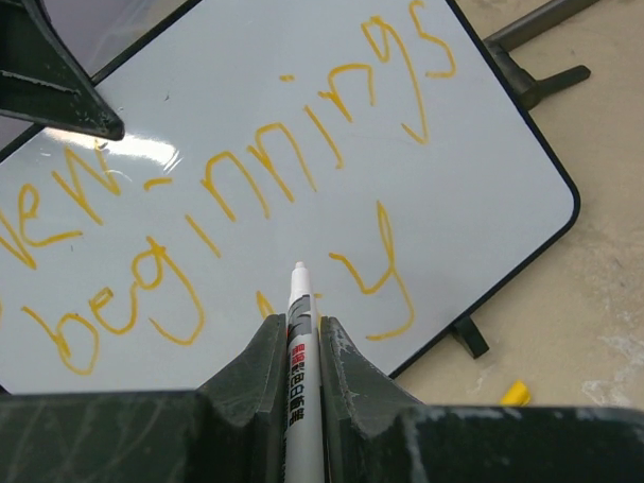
<question>How far is the surface at (115, 338) away from the surface at (53, 385)?</question>
<answer>5.6cm</answer>
<question>The surface at (53, 385) is how far from the camera?</question>
<answer>32.8cm</answer>
<question>Checking: how far is the surface at (456, 204) from my camera right now?</question>
<answer>35.0cm</answer>
<question>what is distance of the surface at (552, 195) to the camera</question>
<answer>35.0cm</answer>
<question>Camera distance of the surface at (218, 211)?</question>
<answer>34.0cm</answer>
